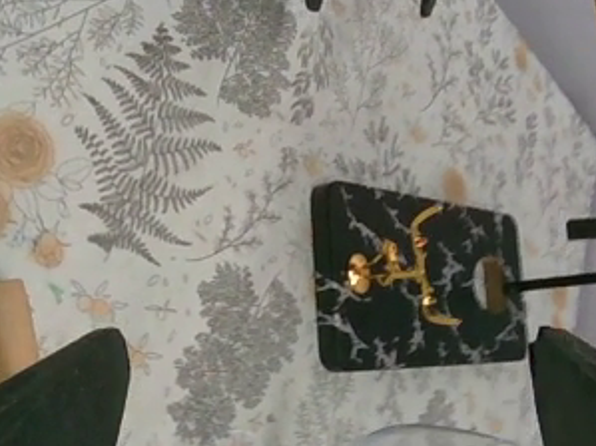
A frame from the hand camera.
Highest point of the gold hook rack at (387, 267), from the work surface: 2.3 cm
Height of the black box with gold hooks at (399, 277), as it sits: 2.2 cm
